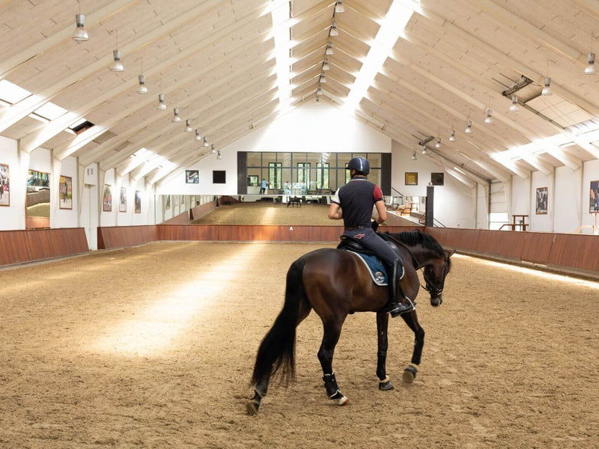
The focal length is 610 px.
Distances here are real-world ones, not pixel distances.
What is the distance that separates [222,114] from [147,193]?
31.3ft

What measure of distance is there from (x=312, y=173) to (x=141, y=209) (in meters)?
10.8

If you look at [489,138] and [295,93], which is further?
[295,93]

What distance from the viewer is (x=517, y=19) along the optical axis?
15.6 m

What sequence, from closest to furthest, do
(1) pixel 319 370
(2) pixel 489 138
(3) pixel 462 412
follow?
(3) pixel 462 412, (1) pixel 319 370, (2) pixel 489 138

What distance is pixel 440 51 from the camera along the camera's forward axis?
2048 centimetres

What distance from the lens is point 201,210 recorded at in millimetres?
38215

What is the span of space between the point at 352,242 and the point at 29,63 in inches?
495

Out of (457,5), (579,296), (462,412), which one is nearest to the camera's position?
(462,412)

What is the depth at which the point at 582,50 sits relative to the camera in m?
15.9

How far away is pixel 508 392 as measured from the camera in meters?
4.88

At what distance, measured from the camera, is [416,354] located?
17.1ft

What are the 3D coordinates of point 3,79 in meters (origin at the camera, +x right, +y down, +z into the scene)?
(-7.23, -3.54, 15.11)

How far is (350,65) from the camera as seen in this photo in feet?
94.0

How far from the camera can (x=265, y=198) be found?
3841 centimetres

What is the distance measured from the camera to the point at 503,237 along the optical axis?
2285 centimetres

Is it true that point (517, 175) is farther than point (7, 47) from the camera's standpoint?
Yes

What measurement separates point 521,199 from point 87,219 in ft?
72.6

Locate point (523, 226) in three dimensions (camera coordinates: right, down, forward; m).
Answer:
(10.92, 0.09, 29.85)

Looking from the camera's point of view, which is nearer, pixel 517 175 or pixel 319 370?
pixel 319 370

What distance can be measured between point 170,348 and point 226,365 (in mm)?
1041

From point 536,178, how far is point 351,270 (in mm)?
28529

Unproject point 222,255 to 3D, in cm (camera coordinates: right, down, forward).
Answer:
(-296, 119, 2356)
